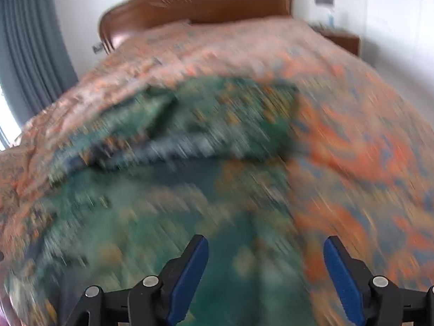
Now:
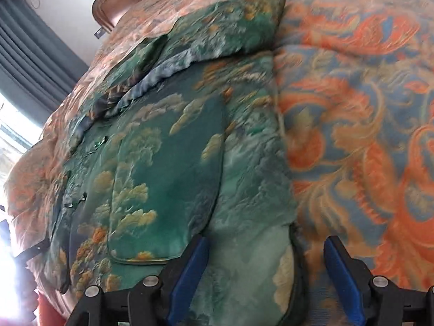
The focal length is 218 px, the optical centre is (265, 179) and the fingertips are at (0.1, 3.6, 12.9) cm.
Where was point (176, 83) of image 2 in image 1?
[191, 170]
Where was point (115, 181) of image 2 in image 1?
[129, 264]
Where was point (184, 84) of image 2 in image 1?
[201, 176]
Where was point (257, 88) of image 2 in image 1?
[279, 207]
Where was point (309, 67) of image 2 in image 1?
[319, 190]
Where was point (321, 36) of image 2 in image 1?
[329, 152]
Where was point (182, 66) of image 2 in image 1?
[200, 155]
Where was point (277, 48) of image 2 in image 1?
[287, 156]
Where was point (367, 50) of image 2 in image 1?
[366, 176]
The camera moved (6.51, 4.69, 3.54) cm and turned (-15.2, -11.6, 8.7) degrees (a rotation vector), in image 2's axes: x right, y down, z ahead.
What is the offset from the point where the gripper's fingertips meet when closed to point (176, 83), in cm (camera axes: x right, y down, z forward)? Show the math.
Match in image 1: (191, 170)
Lens distortion: too large to triangulate
Estimated depth ≈ 23.1 cm
Right of the camera ≈ -10.8 cm
Down from the camera ≈ -11.7 cm
From the fingertips = (right, down, depth) − fingertips = (-10.8, -11.7, 23.1) − (0.1, 3.6, 12.9) = (-10.9, -15.3, 10.2) cm
Is that point where the fingertips would close? no
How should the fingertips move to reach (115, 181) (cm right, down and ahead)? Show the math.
Match in image 1: (129, 264)
Lens distortion: too large to triangulate
Estimated depth ≈ 18.4 cm
Right of the camera ≈ -15.3 cm
Down from the camera ≈ 0.2 cm
From the fingertips = (right, down, depth) − fingertips = (-15.3, 0.2, 18.4) − (0.1, 3.6, 12.9) = (-15.4, -3.4, 5.5) cm
Is that point where the fingertips would close? no
